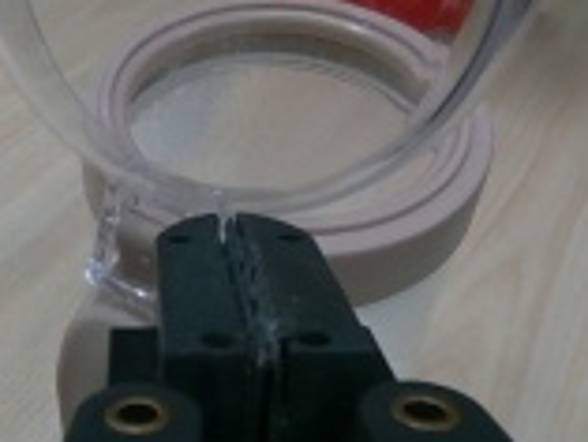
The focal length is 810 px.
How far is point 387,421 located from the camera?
0.240 feet

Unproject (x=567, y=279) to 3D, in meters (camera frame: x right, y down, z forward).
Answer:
(0.082, 0.018, 0.266)

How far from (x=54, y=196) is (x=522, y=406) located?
0.156m

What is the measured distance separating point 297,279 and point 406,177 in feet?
0.197

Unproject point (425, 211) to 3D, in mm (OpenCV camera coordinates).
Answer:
(22, -2, 144)

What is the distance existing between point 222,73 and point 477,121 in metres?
0.054

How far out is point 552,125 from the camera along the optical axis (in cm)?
31.7

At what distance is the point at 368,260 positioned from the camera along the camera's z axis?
0.139 metres

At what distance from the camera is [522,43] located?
35.4 centimetres

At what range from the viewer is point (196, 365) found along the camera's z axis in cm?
7.9

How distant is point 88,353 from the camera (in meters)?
0.108

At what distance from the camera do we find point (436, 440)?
7.1 cm

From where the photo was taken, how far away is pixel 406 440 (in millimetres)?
71

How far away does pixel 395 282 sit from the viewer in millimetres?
148

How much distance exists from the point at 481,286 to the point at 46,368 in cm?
13.2

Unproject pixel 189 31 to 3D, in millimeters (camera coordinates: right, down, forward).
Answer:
(-22, -39, 168)
